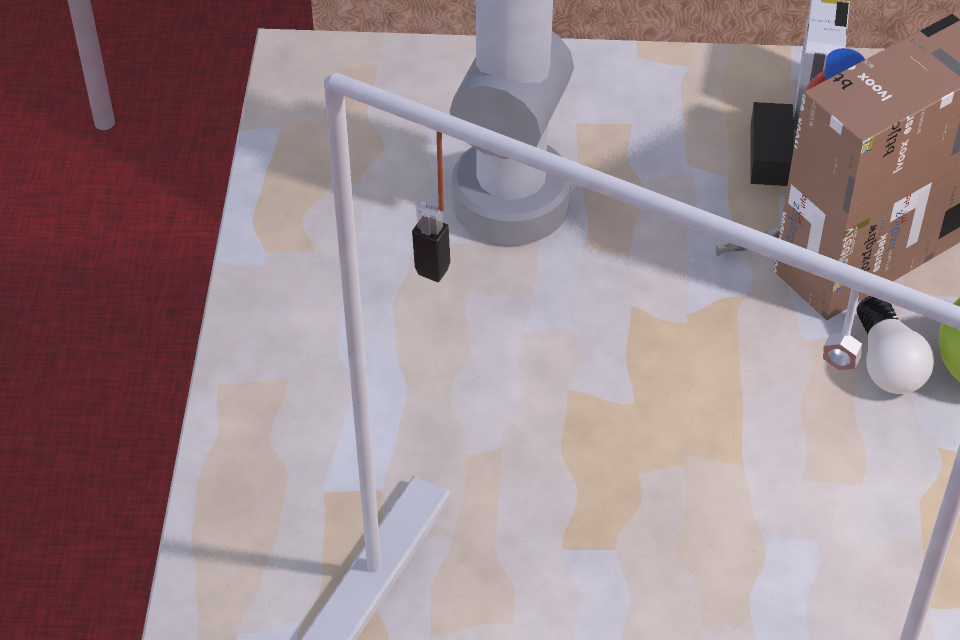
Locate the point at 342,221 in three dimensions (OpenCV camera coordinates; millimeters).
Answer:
(-74, -53, 1053)

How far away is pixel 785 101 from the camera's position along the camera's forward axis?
1.63 metres

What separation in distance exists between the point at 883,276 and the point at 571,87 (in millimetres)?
323

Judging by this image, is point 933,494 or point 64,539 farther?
point 64,539

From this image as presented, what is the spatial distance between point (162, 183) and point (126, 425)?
40.4 centimetres

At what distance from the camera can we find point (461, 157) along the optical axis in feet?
5.06

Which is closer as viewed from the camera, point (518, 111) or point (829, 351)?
point (829, 351)

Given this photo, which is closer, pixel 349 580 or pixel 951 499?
pixel 951 499

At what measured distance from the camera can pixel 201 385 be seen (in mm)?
1438

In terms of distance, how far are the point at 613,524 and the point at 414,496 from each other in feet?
0.46

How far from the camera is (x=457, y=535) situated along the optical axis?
1.35 meters

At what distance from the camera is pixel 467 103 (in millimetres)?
1430

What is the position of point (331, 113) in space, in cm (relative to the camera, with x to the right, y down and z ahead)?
(-7.5, -10.5, 99.2)

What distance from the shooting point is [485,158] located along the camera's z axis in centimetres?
148.9

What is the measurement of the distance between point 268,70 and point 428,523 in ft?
1.61

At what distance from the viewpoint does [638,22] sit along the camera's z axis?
2.12 m

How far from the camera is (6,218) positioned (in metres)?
2.56
